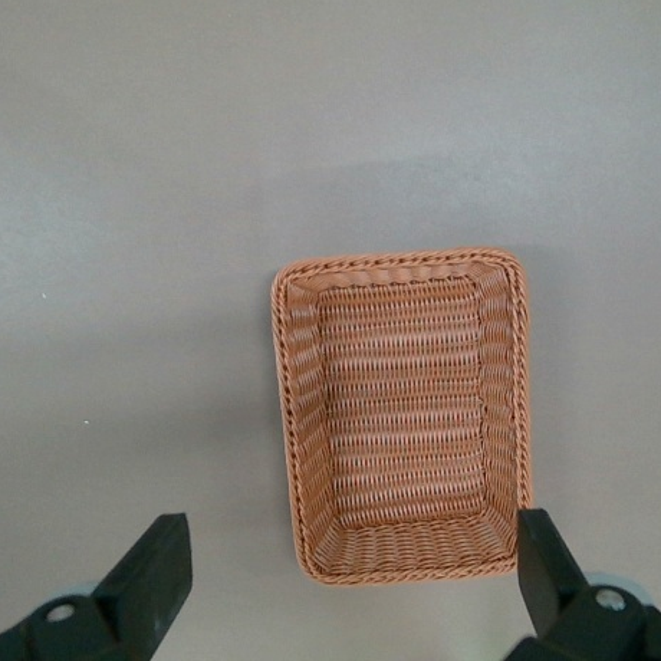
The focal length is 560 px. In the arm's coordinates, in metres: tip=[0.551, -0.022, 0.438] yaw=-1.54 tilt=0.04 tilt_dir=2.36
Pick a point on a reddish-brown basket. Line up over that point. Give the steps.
Reddish-brown basket: at (403, 431)
Going straight down, the gripper lands at: (388, 317)
Offset right in the picture ~ 0.013 m
Offset up in the picture ~ -0.126 m
Picture right, in the arm's axes = (cos(yaw), sin(yaw)) = (cos(-1.54), sin(-1.54)) = (0.031, -1.000)
Picture up, in the arm's axes = (-sin(yaw), cos(yaw)) = (1.000, 0.031)
Move = offset right * picture right + offset up * picture up = 0.013 * (0.031, -1.000) + (-0.126) * (1.000, 0.031) = (-0.126, -0.017) m
Goal = tip + move = (0.551, -0.022) + (-0.126, -0.017) = (0.425, -0.039) m
Distance to move = sqrt((-0.126)**2 + (-0.017)**2) = 0.127 m
Lined up before the move (within 0.02 m)? 0.127 >= 0.02, so no
